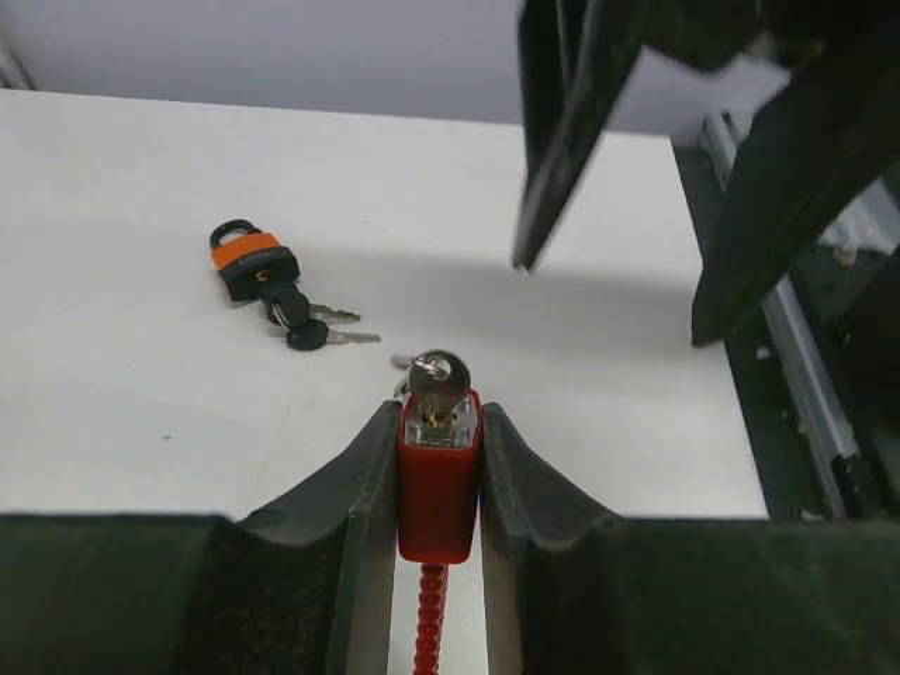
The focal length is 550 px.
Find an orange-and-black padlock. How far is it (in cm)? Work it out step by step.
Position in the image: (251, 260)
Edges: (219, 270), (279, 243)
Size in the image = √((279 − 219)² + (270 − 243)²) = 66 px
Real size ≈ 4.0 cm
Distance from the camera = focal length × real size ÷ size in the image = 550 × 4.0 ÷ 66 = 33.3 cm
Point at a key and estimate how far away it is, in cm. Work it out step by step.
Position in the image: (314, 333)
Edges: (287, 335), (377, 335)
Size in the image = 377 − 287 = 90 px
Real size ≈ 5.2 cm
Distance from the camera = focal length × real size ÷ size in the image = 550 × 5.2 ÷ 90 = 31.8 cm
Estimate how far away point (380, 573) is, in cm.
9.7
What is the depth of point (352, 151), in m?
0.472
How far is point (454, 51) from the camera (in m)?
0.517
